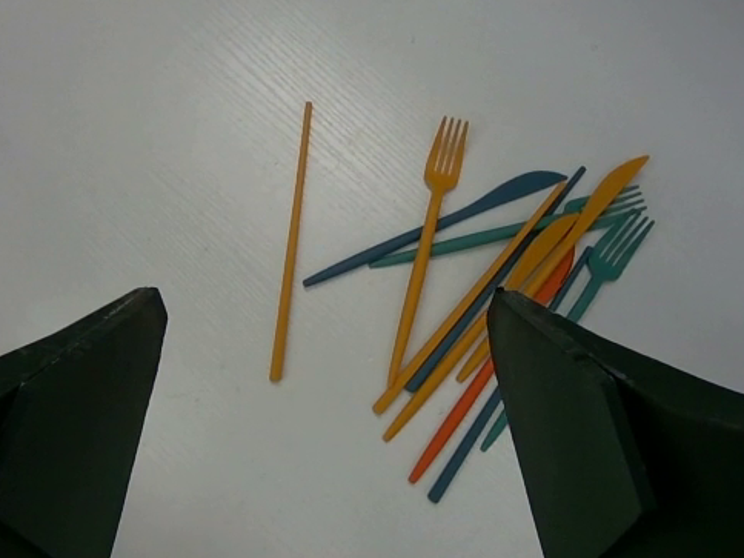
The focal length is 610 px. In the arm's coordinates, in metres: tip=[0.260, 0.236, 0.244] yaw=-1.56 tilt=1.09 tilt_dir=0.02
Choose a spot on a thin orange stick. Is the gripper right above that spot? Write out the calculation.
Thin orange stick: at (308, 108)
Going straight down, the gripper lands at: (341, 341)
Offset right in the image ≈ -0.021 m
Offset up in the image ≈ 0.156 m
Image right, in the arm's axes = (cos(yaw), sin(yaw)) = (cos(-1.56), sin(-1.56)) = (0.011, -1.000)
Image up, in the arm's axes = (-sin(yaw), cos(yaw)) = (1.000, 0.011)
Move = offset right × image right + offset up × image up = -0.021 × (0.011, -1.000) + 0.156 × (1.000, 0.011) = (0.156, 0.023) m
New position = tip + move = (0.260, 0.236) + (0.156, 0.023) = (0.416, 0.259) m
Distance to move = √(0.156² + 0.023²) = 0.158 m
Lined up (within 0.02 m)? 0.158 ≥ 0.02, so no
